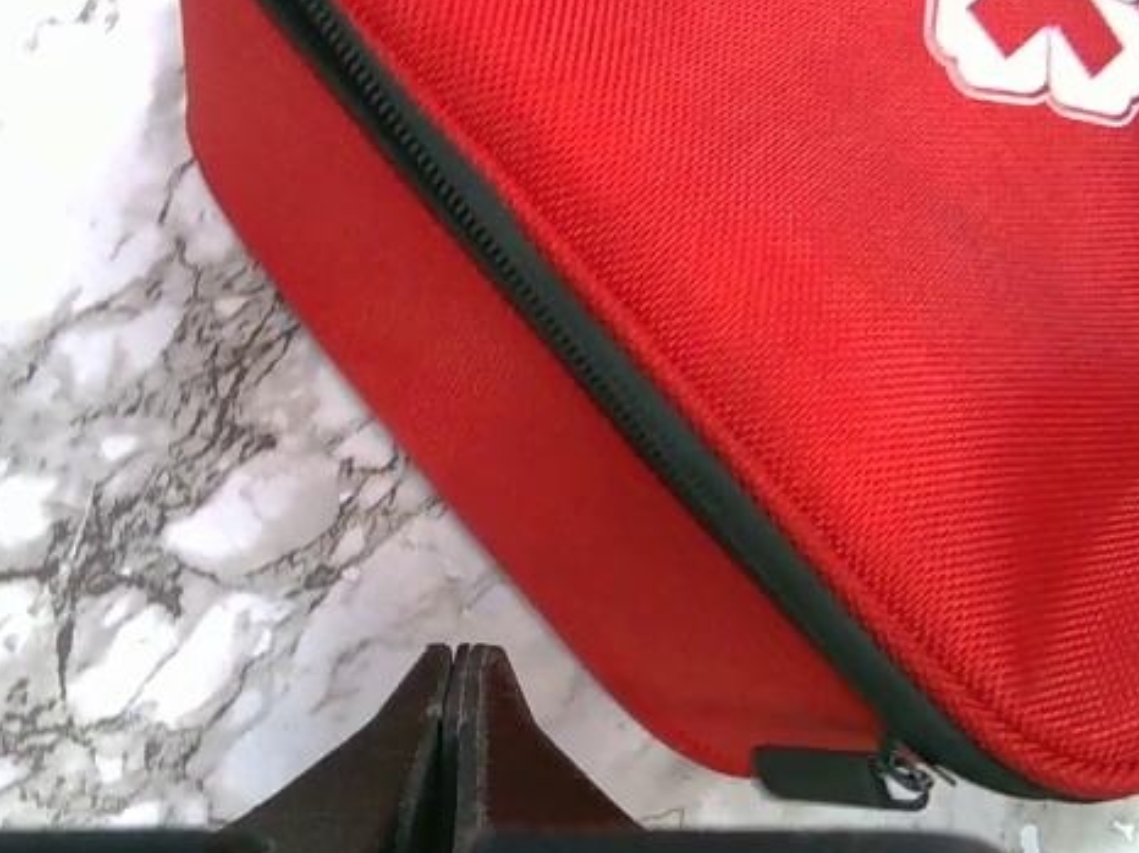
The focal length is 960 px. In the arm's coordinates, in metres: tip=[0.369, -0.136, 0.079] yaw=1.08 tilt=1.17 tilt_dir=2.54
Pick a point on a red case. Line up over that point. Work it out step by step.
Red case: at (807, 301)
Where the gripper would land: (397, 712)
Error right in the image: about 0.046 m
Error up in the image: about 0.051 m
Image right, in the arm's axes = (cos(yaw), sin(yaw)) = (cos(1.08), sin(1.08)) = (0.471, 0.882)
Image up, in the arm's axes = (-sin(yaw), cos(yaw)) = (-0.882, 0.471)
Move = error right * image right + error up * image up = 0.046 * (0.471, 0.882) + 0.051 * (-0.882, 0.471) = (-0.023, 0.065) m
New position = tip + move = (0.369, -0.136) + (-0.023, 0.065) = (0.346, -0.071) m
Distance to move = sqrt((-0.023)^2 + 0.065^2) = 0.069 m
Lined up already (within 0.02 m)? 0.069 >= 0.02, so no
